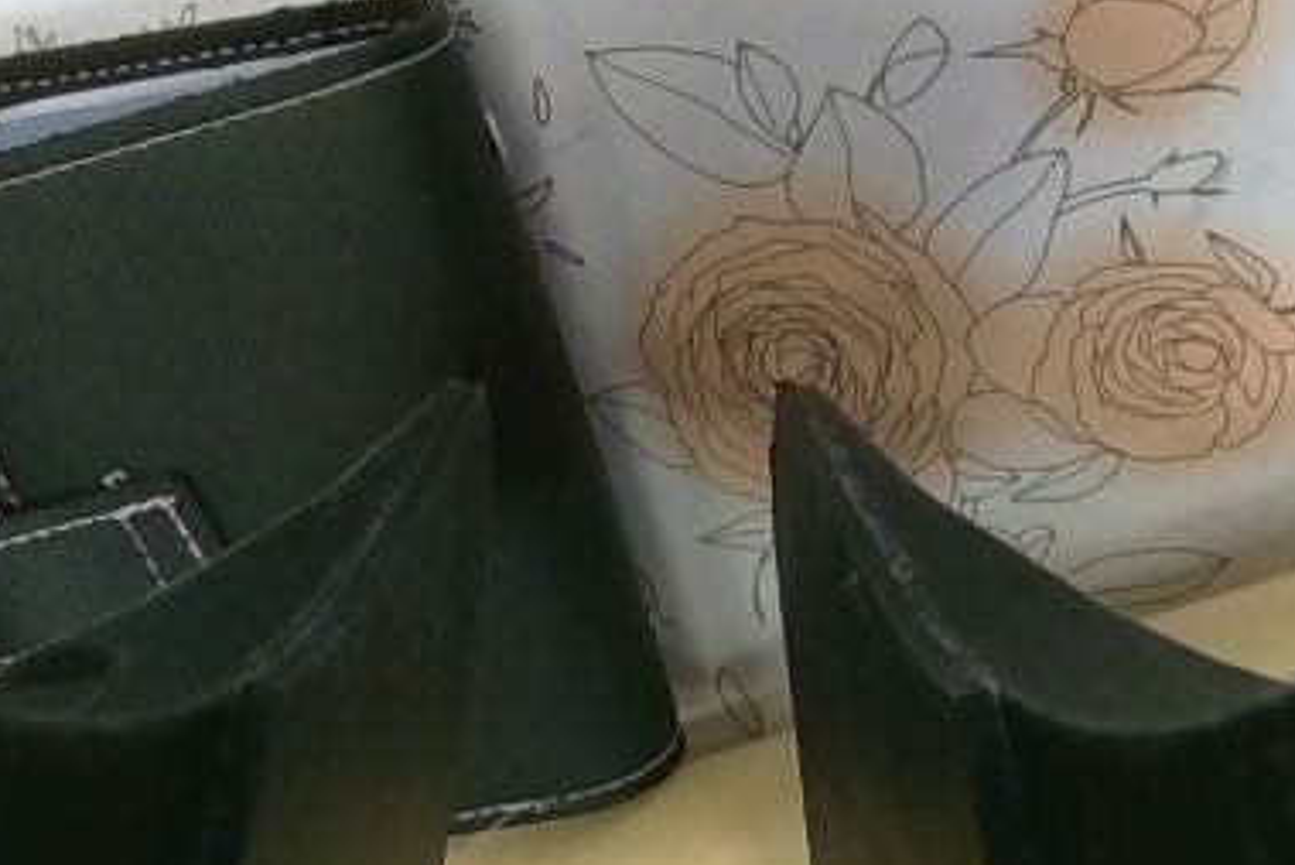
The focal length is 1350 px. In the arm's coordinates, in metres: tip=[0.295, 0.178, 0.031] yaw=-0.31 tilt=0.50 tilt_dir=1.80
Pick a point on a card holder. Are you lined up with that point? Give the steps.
Card holder: at (186, 299)
Going straight down, the gripper lands at: (669, 341)
Gap right in the image ≈ -0.049 m
Gap up in the image ≈ 0.012 m
Image right, in the arm's axes = (cos(yaw), sin(yaw)) = (cos(-0.31), sin(-0.31)) = (0.952, -0.305)
Image up, in the arm's axes = (-sin(yaw), cos(yaw)) = (0.305, 0.952)
Move = gap right * image right + gap up * image up = -0.049 * (0.952, -0.305) + 0.012 * (0.305, 0.952) = (-0.043, 0.026) m
Target = tip + move = (0.295, 0.178) + (-0.043, 0.026) = (0.252, 0.204) m
Length of the move = sqrt((-0.043)^2 + 0.026^2) = 0.050 m
Lined up (within 0.02 m)? 0.050 >= 0.02, so no
